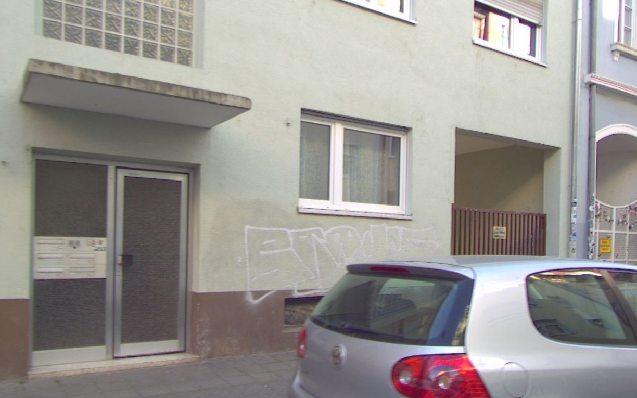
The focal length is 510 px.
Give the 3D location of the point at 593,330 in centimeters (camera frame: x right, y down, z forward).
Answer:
(150, 70, 292)

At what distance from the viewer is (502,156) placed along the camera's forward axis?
11.2 m

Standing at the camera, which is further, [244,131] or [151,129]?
[244,131]

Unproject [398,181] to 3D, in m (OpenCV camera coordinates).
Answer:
(1.17, -0.24, 7.84)

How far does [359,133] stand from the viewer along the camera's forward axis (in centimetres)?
785

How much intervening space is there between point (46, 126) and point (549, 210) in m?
8.69

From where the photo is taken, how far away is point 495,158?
11.4 metres

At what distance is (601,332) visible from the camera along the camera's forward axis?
119 inches

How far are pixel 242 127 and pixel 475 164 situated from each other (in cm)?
708

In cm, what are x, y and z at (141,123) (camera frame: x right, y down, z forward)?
(-192, -79, 548)

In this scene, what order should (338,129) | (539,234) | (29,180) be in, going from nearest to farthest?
(29,180) → (338,129) → (539,234)

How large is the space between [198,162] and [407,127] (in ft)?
11.2

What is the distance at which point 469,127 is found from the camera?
8.72 metres

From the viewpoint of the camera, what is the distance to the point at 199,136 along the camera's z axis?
589cm

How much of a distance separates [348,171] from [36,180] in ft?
13.7

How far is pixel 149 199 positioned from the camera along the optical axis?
5.69 meters

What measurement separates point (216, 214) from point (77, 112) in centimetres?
181

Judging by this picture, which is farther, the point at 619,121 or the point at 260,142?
the point at 619,121

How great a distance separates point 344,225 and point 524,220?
517 cm

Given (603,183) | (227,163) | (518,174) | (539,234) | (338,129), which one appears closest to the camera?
(227,163)

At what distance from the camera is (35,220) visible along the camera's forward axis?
495 cm

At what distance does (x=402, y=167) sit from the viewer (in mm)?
7889

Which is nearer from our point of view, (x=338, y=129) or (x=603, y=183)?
(x=338, y=129)
